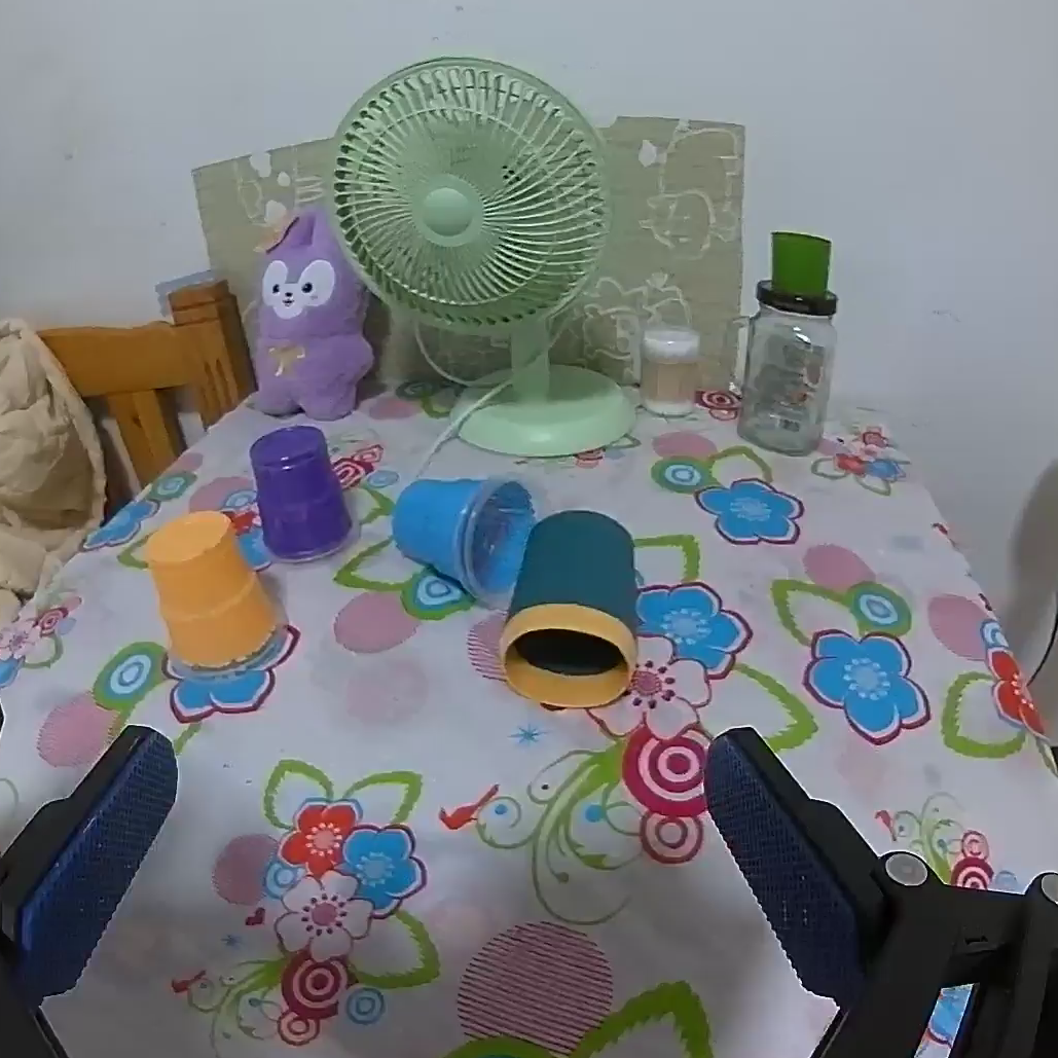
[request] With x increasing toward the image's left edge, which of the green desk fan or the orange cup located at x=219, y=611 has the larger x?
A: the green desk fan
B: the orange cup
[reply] B: the orange cup
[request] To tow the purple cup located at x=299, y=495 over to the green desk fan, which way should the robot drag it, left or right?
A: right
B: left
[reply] A: right
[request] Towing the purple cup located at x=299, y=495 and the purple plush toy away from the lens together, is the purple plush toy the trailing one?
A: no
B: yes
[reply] A: no
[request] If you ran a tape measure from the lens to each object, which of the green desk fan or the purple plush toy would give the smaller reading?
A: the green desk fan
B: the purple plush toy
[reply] A: the green desk fan
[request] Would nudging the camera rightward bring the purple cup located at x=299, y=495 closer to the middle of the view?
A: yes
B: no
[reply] B: no
